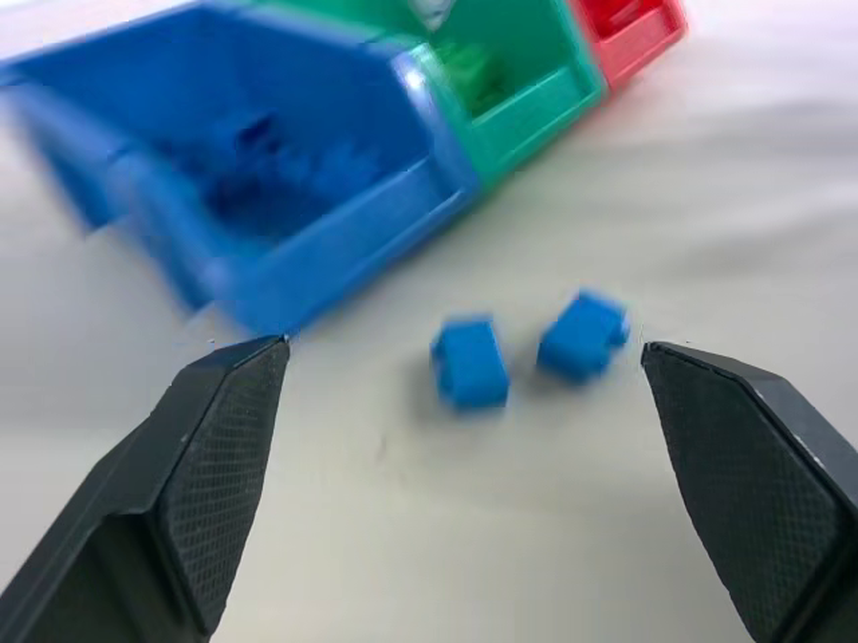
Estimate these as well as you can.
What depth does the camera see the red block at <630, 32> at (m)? 0.309 meters
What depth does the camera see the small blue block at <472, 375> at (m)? 0.182 meters
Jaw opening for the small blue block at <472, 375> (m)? 0.024 meters
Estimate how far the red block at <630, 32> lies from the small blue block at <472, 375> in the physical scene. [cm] 25.2 centimeters
